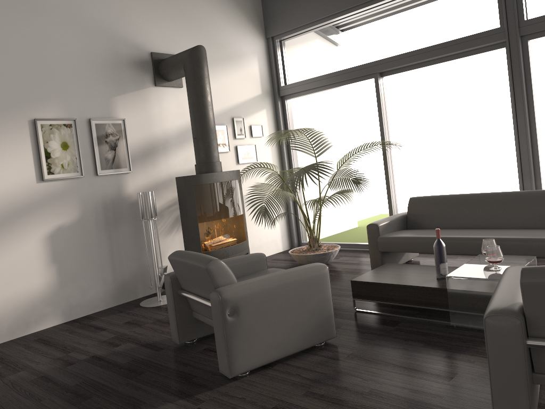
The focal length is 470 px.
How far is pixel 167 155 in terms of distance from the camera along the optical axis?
543 centimetres

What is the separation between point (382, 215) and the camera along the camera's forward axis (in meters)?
9.37

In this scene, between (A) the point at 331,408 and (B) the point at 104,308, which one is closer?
(A) the point at 331,408

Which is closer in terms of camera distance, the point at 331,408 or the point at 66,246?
the point at 331,408

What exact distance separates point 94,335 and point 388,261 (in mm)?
2845

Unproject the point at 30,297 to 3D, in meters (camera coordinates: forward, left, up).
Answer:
(4.24, 2.18, -1.00)

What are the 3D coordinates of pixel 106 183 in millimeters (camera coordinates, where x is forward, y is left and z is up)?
(4848, 1710, 23)

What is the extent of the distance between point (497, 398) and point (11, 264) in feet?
12.8

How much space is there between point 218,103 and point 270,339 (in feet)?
12.5

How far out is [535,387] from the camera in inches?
79.6

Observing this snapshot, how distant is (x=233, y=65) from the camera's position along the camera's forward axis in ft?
20.7

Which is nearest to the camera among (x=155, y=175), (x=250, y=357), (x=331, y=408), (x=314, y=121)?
(x=331, y=408)

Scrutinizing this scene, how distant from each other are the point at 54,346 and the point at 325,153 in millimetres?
5087

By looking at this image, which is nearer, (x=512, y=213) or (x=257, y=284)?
(x=257, y=284)

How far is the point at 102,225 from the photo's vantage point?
4791 millimetres

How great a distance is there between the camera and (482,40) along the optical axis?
4.90m

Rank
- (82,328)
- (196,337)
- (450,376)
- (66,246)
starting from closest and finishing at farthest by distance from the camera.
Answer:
(450,376) → (196,337) → (82,328) → (66,246)

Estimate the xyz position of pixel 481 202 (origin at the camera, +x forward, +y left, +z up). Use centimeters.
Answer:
(465, -206, -16)

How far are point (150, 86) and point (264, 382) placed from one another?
3.69 metres

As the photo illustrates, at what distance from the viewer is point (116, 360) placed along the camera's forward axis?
3.32 m

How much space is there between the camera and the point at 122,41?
509 cm

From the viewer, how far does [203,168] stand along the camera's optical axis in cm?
505

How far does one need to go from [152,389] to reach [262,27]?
209 inches
